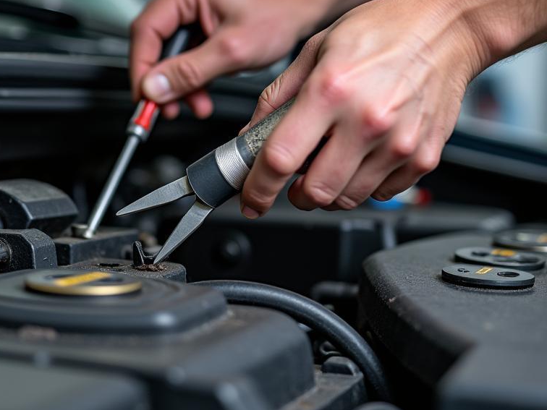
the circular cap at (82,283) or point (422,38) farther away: Point (422,38)
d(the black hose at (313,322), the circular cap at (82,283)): 15 centimeters
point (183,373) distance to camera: 65 centimeters
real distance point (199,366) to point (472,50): 35 centimeters
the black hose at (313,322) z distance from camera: 80 centimeters
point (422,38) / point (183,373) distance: 32 centimeters
